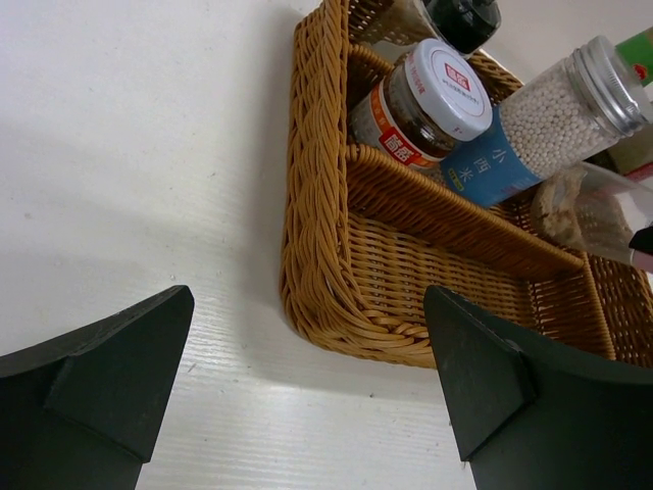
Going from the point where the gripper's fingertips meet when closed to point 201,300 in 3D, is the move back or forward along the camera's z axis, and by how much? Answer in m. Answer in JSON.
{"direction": "forward", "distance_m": 0.056}

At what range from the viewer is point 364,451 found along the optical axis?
0.227 meters

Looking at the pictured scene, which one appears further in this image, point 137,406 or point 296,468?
point 296,468

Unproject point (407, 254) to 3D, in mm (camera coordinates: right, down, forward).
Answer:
(65, 3, 293)

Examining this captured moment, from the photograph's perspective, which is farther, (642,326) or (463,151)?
(642,326)

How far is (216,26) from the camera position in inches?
11.04

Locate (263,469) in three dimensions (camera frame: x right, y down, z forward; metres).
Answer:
(-0.027, 0.107, 0.193)

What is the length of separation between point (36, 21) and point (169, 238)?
0.135m

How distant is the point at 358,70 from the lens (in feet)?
0.882

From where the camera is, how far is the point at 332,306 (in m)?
0.177

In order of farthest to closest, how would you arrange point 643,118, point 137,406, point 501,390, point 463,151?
1. point 463,151
2. point 643,118
3. point 137,406
4. point 501,390

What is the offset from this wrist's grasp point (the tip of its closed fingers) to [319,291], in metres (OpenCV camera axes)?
(0.005, 0.003, 0.045)

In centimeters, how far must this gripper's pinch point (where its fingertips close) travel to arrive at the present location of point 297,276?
6.9

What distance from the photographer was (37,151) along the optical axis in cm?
18.7

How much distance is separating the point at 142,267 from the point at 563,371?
0.182 m

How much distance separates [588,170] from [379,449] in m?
0.242

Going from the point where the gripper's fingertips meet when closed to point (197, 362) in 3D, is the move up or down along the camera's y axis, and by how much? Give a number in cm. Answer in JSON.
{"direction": "down", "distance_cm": 3.8}

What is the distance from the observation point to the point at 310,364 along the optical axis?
227 mm

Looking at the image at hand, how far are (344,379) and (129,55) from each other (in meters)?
0.230

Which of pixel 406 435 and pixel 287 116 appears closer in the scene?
pixel 406 435

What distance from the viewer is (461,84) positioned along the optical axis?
225 mm

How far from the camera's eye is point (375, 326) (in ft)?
0.594

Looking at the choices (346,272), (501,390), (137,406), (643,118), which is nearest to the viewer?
(501,390)

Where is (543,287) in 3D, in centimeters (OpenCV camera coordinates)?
(20.7, 3.4, 36.4)

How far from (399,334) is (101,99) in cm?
19.9

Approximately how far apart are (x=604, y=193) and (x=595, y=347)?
12.4cm

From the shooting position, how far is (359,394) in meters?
0.238
